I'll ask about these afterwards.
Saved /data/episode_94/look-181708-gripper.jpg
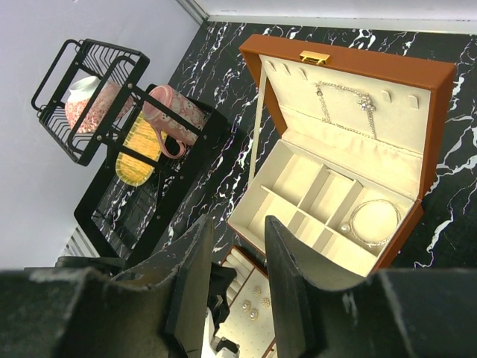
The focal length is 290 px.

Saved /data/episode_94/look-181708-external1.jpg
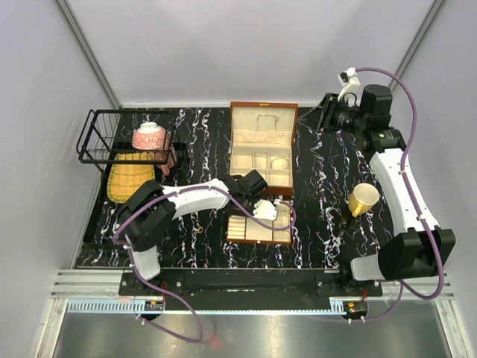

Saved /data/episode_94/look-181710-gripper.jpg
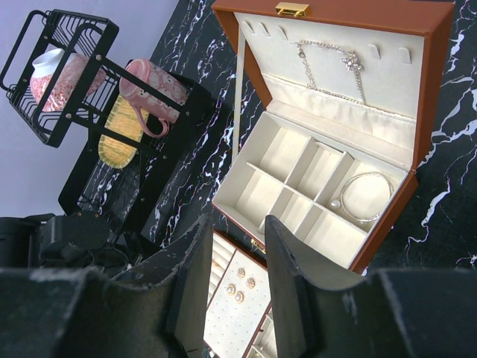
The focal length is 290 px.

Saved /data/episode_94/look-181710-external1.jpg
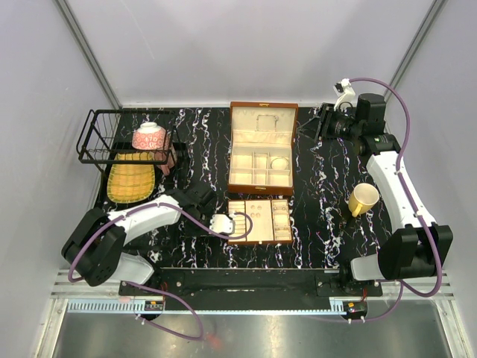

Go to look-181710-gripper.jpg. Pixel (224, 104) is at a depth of 59cm.
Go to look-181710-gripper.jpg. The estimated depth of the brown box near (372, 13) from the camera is 21cm.
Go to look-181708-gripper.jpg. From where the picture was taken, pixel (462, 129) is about 39cm away.
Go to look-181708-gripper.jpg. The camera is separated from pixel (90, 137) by 49cm.
